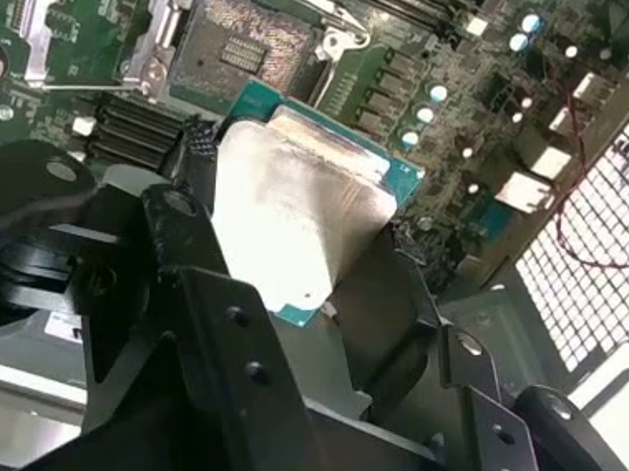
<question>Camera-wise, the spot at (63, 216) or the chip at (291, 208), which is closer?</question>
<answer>The spot at (63, 216), I think.</answer>
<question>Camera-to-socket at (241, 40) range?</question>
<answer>About 30.3 cm from the camera.</answer>
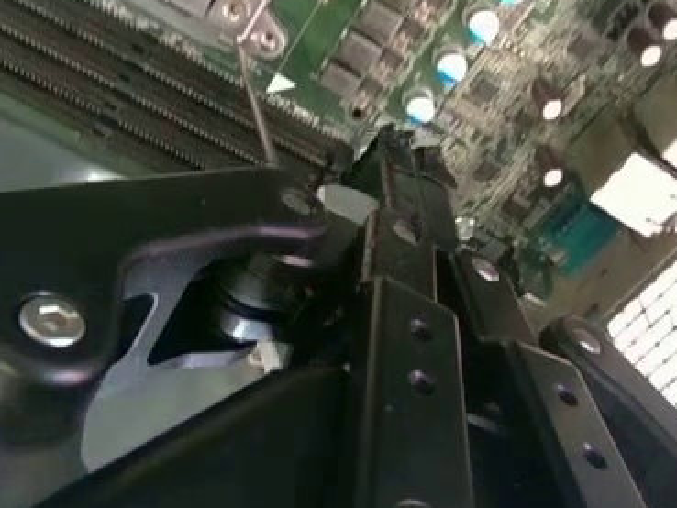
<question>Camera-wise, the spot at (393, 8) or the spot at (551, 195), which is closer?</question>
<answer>The spot at (393, 8), I think.</answer>
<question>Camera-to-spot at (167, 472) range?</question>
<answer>About 6.6 cm from the camera.</answer>
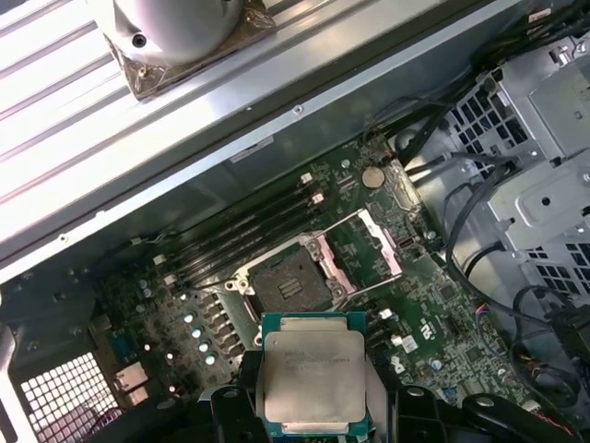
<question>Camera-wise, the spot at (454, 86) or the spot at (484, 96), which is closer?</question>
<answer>The spot at (484, 96), I think.</answer>
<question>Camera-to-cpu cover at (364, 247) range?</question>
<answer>About 33.1 cm from the camera.</answer>
